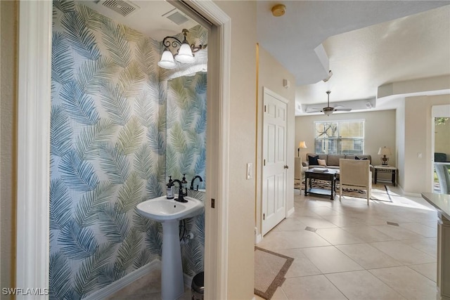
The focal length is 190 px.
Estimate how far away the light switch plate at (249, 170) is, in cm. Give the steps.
Edge pixels: (249, 162), (249, 179)
Actual span ~ 12.8 cm
Apparent span = 179 - 162 = 17 px
Depth = focal length * actual span / apparent span = 190 * 12.8 / 17 = 143.1 cm
